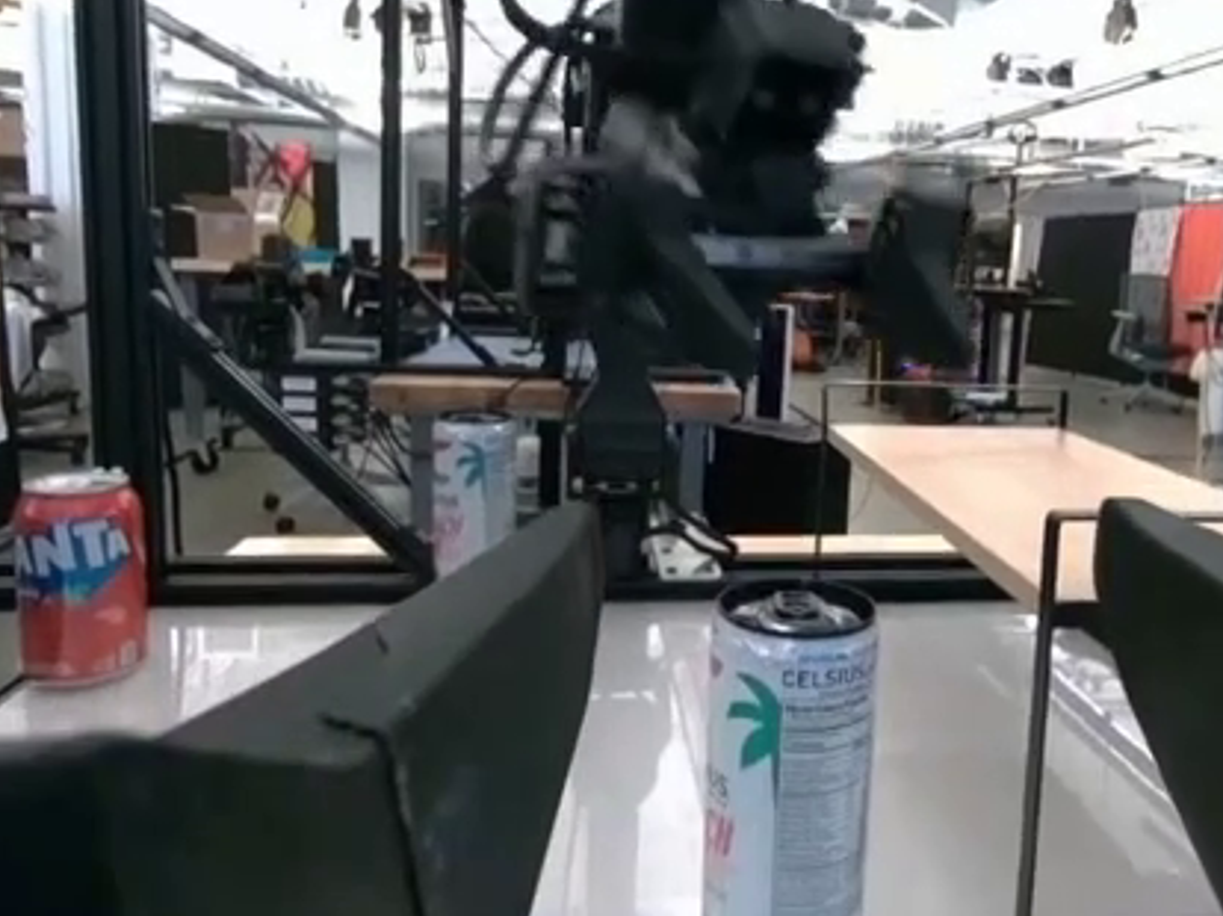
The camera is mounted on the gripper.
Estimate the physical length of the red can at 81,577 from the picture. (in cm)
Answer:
About 12.5 cm
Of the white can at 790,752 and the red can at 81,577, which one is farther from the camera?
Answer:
The red can
